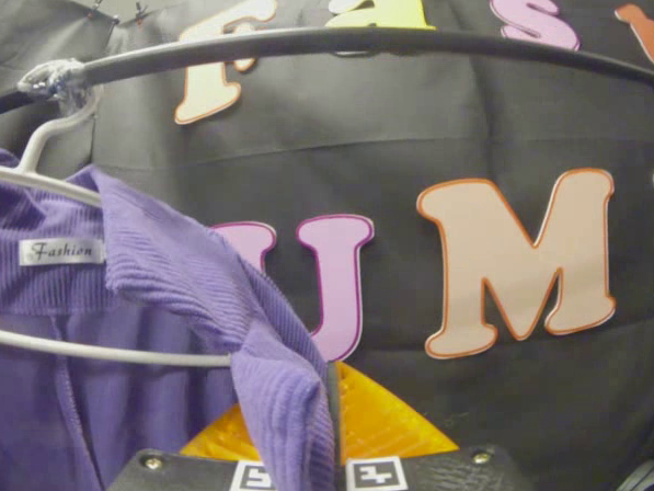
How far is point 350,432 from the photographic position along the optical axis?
92mm

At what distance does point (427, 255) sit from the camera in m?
0.496

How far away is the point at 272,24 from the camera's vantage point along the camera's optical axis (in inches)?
24.06

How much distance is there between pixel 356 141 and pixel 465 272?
28.3 cm

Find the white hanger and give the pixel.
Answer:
(26,331)

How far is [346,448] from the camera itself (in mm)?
84

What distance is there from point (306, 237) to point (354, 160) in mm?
156

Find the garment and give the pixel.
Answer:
(48, 408)

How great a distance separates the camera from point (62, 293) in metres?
0.155

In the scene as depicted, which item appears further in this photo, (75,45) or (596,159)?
(75,45)

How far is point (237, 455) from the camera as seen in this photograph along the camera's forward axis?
0.080 meters

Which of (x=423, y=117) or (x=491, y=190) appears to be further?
(x=423, y=117)

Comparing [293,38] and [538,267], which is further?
[538,267]

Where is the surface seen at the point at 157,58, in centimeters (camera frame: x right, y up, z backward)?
(-9.8, 12.0, -15.7)

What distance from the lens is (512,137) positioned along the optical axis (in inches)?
18.93

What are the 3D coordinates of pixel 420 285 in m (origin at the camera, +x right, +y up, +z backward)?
(0.137, -0.068, -0.500)

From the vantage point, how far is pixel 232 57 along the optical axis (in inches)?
6.49

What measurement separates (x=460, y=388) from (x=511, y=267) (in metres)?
0.225

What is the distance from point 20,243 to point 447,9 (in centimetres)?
81.6
